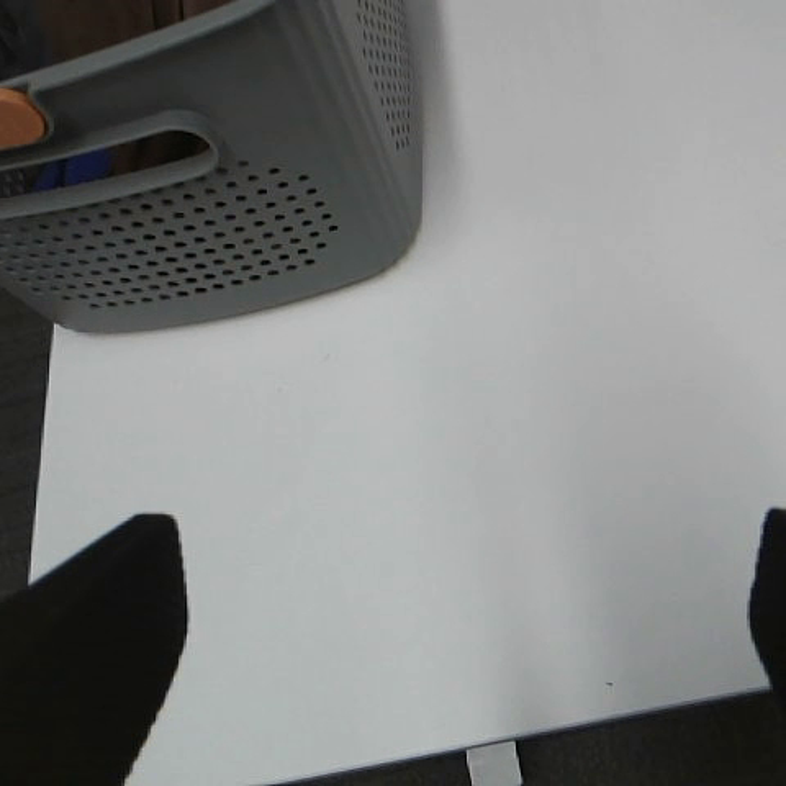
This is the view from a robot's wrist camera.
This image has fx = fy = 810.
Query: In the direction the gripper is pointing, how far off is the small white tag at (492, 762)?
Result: 16.3 centimeters
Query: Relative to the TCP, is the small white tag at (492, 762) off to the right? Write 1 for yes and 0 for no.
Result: 1
